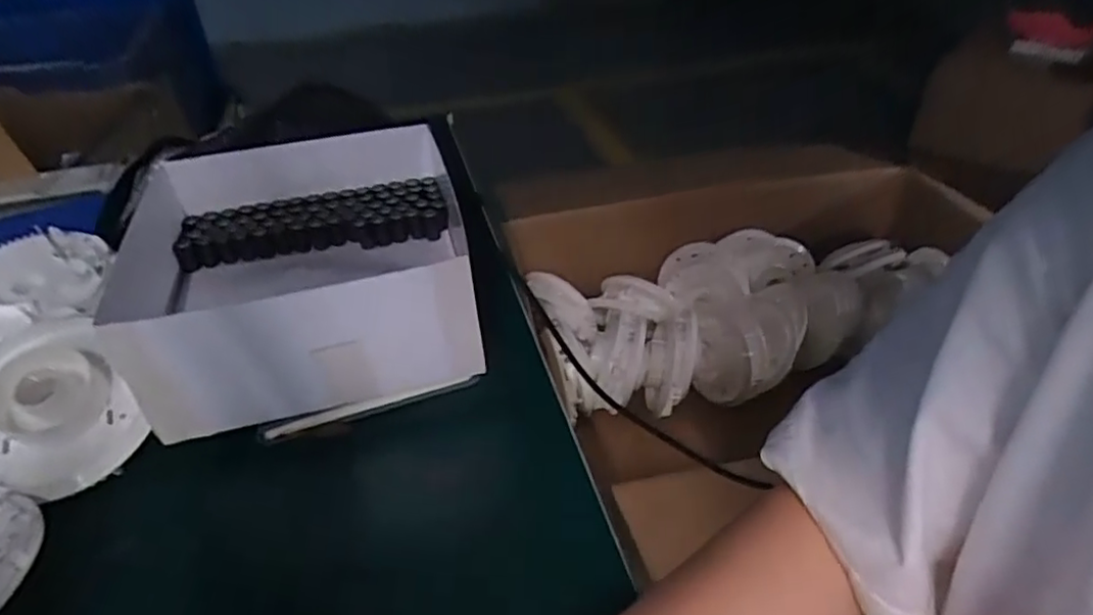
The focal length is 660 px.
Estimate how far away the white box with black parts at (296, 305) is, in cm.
45.6
